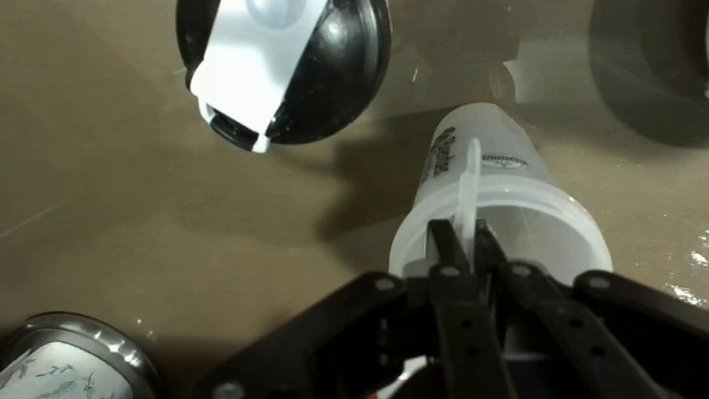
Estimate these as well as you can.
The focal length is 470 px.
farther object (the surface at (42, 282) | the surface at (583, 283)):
the surface at (42, 282)
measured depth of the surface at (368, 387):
11.6 centimeters
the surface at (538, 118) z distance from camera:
33.7 centimeters
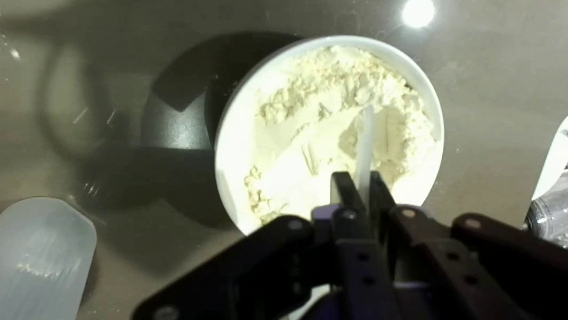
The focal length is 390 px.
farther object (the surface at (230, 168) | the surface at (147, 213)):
the surface at (147, 213)
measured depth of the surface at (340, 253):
9.9 centimeters
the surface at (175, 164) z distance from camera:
31.2 centimeters
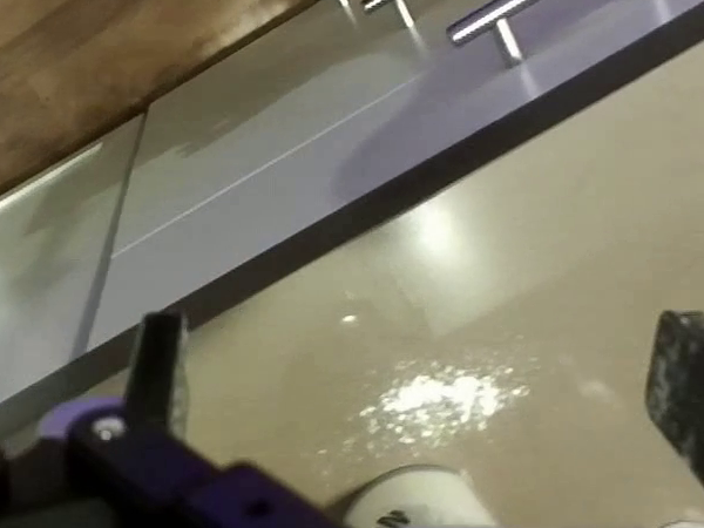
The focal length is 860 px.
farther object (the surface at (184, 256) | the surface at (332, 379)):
the surface at (184, 256)
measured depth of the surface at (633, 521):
41.5 centimeters
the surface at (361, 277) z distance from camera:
34.9 centimeters
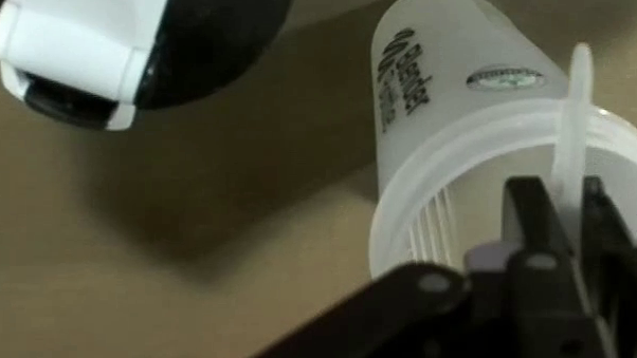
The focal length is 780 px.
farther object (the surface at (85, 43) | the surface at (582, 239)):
the surface at (85, 43)
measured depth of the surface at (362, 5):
36.3 centimeters
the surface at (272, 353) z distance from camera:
10.6 centimeters
